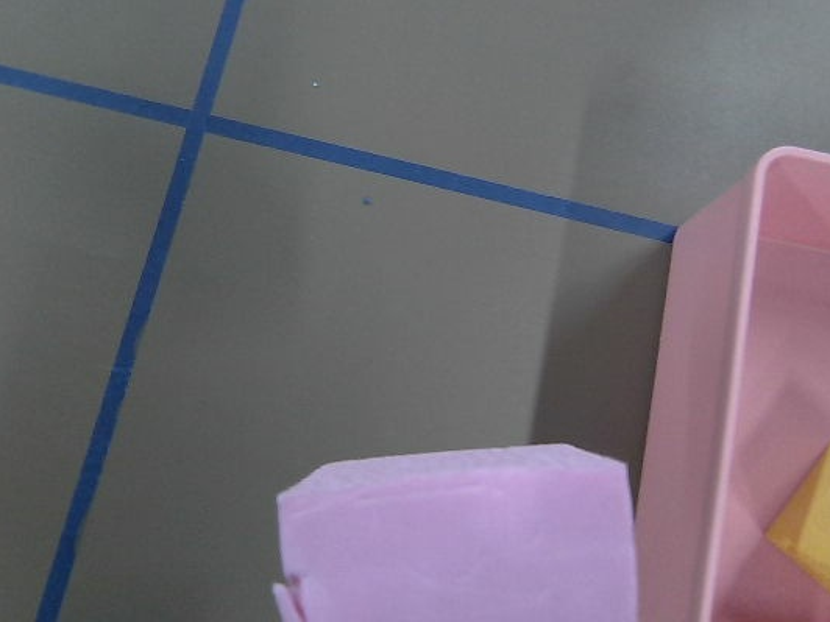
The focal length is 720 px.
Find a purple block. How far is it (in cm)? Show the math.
Position in the image: (407, 540)
Edges: (280, 533), (632, 533)
Size in the image = 632 - 280 = 352 px
Real size: about 7.2 cm
Distance from the camera = focal length * real size / size in the image = 720 * 7.2 / 352 = 14.7 cm
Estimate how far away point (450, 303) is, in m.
0.389
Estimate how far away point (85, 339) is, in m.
0.377
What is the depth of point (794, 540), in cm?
34.9
